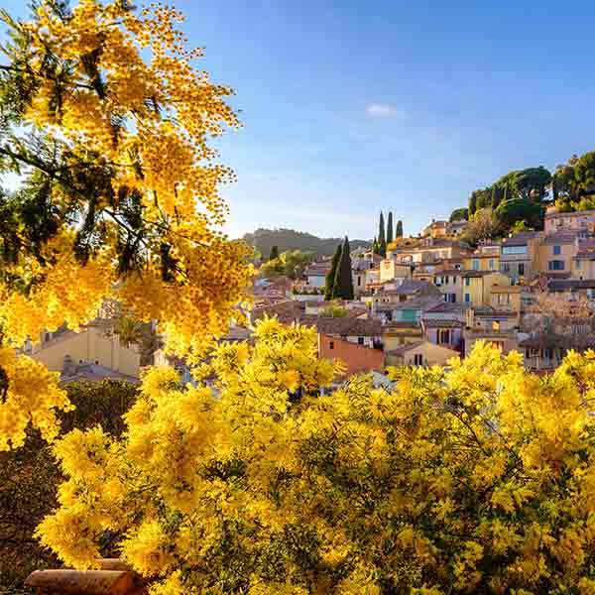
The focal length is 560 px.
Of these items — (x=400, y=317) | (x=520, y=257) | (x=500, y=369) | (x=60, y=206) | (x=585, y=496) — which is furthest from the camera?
(x=520, y=257)

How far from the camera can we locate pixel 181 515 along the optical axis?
6738 mm

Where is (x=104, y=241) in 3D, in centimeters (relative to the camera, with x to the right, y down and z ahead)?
(-148, -43, 431)

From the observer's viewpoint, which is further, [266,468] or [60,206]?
[266,468]

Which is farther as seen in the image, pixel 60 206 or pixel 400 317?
pixel 400 317

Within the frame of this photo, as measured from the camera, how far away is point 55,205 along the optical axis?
4.15 meters

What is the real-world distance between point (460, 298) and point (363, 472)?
169 ft

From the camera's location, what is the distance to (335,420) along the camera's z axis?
290 inches

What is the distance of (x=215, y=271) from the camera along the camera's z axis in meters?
4.33

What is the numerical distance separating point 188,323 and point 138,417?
193 inches

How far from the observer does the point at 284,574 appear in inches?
243

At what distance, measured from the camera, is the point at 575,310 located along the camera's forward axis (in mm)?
46750

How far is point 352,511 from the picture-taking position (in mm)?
6723

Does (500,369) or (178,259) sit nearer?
(178,259)

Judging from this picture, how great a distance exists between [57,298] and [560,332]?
1737 inches

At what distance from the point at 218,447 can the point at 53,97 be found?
175 inches

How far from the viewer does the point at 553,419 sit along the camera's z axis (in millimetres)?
6766

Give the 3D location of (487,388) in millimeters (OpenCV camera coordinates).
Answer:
(2840, 1357, 8414)

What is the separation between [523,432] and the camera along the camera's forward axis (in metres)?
7.25

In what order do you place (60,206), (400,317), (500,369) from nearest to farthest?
(60,206) → (500,369) → (400,317)

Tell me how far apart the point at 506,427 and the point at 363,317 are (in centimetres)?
4120

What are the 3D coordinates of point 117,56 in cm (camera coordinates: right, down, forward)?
(-127, -170, 396)

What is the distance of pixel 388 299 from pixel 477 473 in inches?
1967
